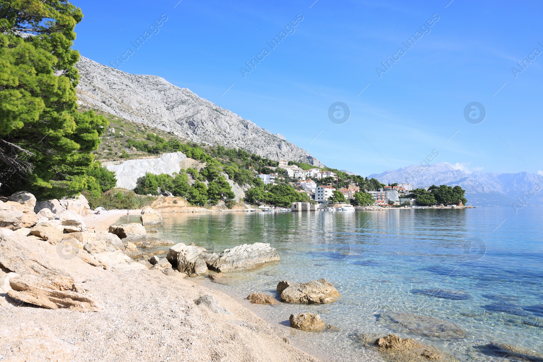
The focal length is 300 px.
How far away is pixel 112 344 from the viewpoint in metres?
4.68

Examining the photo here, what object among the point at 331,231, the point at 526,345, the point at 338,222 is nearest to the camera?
the point at 526,345

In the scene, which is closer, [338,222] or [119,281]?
[119,281]

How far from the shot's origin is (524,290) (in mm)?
10914

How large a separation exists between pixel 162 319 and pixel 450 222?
4976 cm

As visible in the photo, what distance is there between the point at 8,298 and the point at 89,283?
7.76 ft

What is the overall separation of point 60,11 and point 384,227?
38.4 metres

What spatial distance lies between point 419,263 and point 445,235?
15.6 metres

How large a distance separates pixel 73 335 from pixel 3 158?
1534 cm

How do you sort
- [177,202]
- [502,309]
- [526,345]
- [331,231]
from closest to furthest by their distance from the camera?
[526,345] < [502,309] < [331,231] < [177,202]

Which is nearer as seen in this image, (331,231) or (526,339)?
(526,339)

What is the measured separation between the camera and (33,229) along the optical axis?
36.6 feet

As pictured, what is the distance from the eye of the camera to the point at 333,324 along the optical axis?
25.8 ft

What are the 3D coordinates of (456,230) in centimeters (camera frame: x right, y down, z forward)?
(2104, 558, 3388)

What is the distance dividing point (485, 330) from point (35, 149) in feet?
76.1

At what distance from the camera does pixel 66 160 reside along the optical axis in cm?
2014

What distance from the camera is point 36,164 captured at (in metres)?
18.9

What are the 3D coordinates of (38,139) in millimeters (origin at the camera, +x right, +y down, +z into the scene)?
(-13462, -2392, 17250)

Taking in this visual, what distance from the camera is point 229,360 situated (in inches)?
190

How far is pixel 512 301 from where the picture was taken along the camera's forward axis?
31.9 feet

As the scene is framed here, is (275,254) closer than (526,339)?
No

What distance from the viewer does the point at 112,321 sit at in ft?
18.2

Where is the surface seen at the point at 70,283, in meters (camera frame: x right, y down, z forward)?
(-4.01, 2.04, 5.94)
